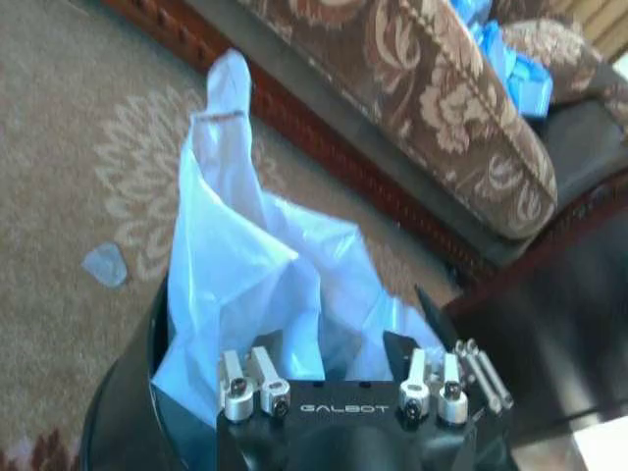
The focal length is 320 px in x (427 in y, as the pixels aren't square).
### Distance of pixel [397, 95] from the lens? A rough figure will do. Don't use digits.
Twenty-seven inches.

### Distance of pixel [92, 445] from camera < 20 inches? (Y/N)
Y.

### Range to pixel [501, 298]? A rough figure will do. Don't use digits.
Twenty-four inches.

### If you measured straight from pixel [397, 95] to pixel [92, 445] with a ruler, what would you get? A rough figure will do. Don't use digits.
Twenty-seven inches.

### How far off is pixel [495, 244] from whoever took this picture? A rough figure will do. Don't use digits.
Forty-four inches.

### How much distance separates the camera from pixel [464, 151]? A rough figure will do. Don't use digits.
Thirty-one inches.

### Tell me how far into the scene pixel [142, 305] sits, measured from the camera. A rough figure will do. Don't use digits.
Twenty inches.

